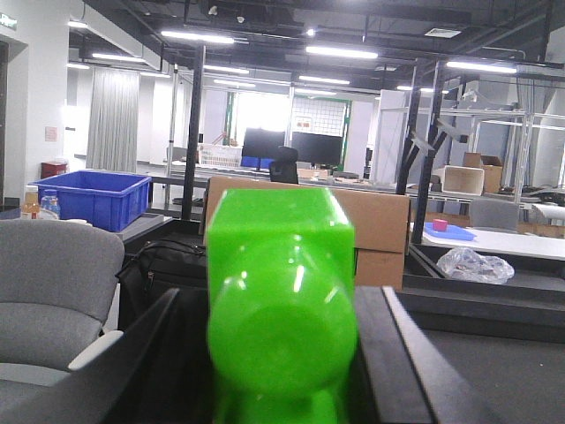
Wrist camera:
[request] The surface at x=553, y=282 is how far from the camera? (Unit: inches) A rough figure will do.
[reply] 69 in
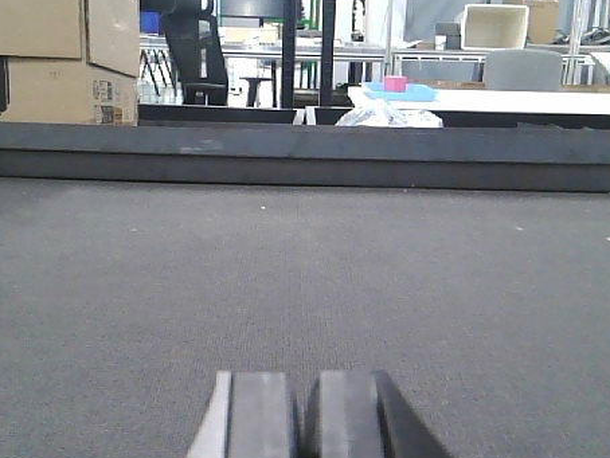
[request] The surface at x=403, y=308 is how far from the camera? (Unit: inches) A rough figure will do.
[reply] 22 in
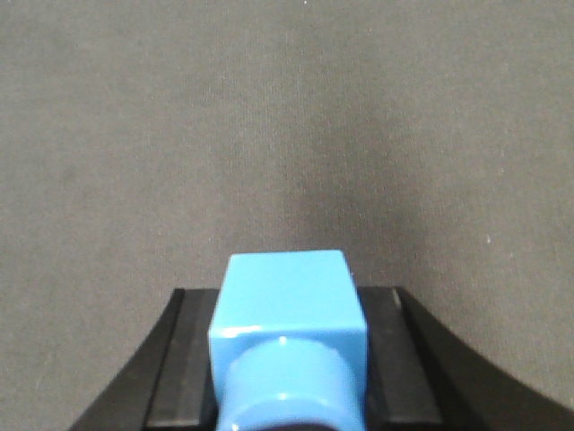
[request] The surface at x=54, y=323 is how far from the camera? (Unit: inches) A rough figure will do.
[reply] 13 in
